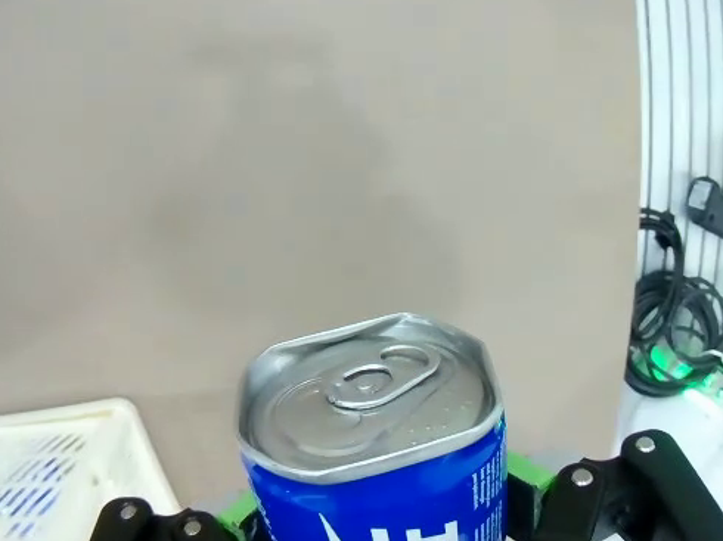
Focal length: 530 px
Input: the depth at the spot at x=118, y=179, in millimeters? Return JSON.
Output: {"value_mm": 336}
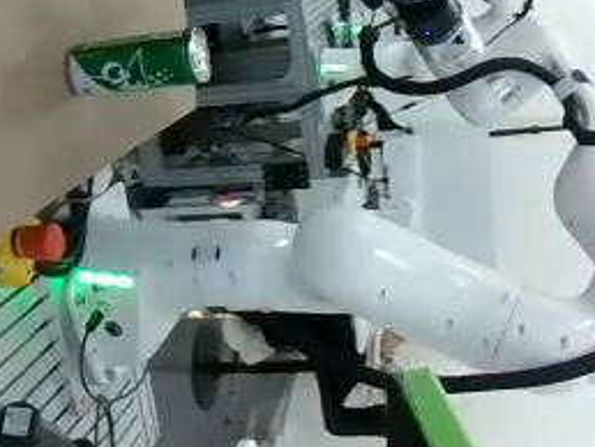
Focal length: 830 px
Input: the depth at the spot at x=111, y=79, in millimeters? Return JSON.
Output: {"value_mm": 742}
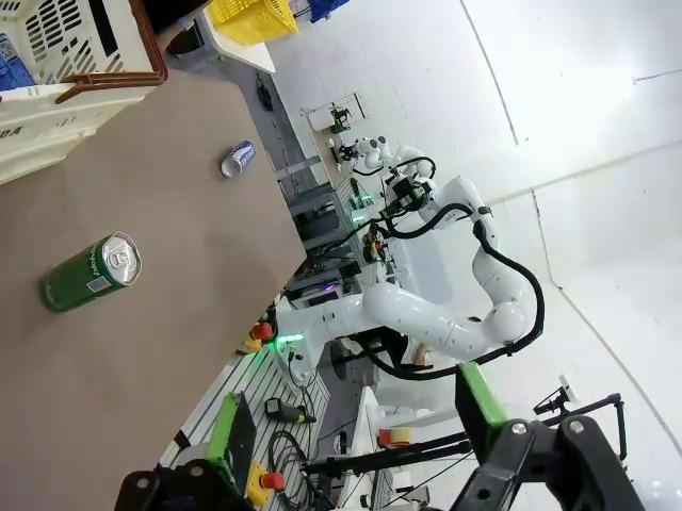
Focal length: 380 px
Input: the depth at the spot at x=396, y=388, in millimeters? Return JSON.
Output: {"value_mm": 4052}
